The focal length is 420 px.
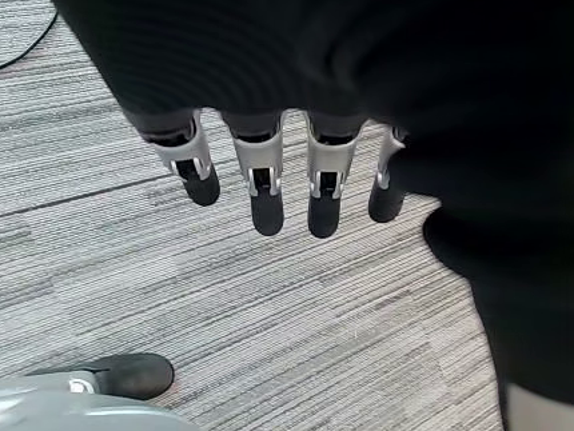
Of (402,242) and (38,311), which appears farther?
(402,242)

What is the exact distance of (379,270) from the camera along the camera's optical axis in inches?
26.42

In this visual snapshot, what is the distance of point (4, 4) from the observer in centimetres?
56.5

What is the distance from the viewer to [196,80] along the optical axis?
85mm

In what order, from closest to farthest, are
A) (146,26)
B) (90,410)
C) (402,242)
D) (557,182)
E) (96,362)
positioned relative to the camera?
(557,182), (146,26), (90,410), (96,362), (402,242)

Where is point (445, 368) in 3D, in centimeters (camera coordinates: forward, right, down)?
(68.3, 27.5, 26.7)

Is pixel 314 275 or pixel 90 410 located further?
pixel 314 275

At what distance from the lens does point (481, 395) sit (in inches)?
27.75

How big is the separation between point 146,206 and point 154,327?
0.527 feet

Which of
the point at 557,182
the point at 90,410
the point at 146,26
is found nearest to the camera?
the point at 557,182

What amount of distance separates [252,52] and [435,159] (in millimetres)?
37

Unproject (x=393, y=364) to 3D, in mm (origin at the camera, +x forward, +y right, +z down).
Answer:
(644, 173, 244)

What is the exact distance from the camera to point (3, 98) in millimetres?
540

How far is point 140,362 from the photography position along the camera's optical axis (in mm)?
495

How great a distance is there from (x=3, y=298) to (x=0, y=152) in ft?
0.57

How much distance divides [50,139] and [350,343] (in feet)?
1.62

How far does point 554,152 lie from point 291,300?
570 millimetres

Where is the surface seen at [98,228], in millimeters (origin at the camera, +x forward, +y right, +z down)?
(539, -239, 19)

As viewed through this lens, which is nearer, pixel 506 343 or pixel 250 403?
pixel 506 343

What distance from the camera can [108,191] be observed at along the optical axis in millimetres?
554

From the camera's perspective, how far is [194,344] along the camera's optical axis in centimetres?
54.6

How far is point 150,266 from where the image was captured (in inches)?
21.60

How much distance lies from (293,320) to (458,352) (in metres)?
0.33
